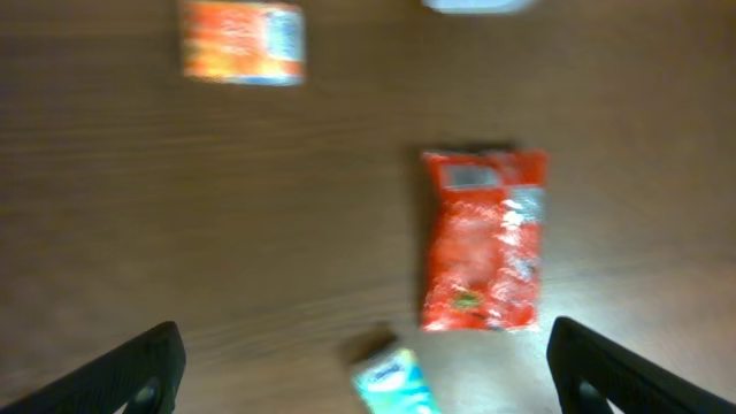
Moving the red snack bag near (489,184) the least distance sideways to touch a side border, which border, right or left, would it touch?
=> right
Bucketing x into two bins where bin 0 is the right half, which does the orange pack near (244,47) fall in, column 1 or column 0?
=> column 1
